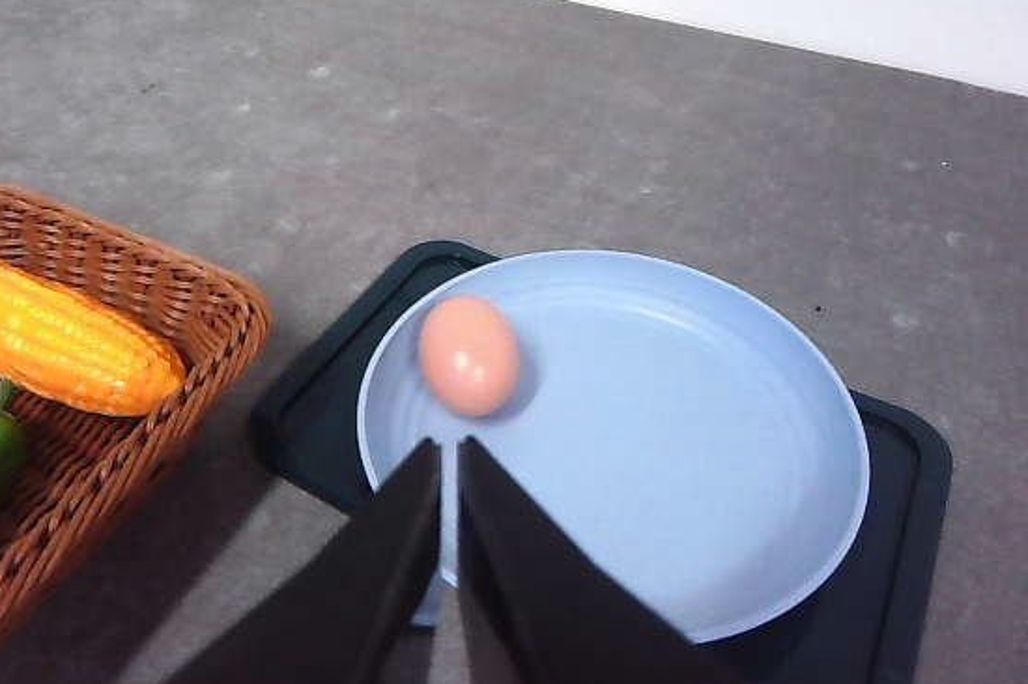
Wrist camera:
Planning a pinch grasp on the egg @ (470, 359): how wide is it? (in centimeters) Approximately 4.2 centimeters.
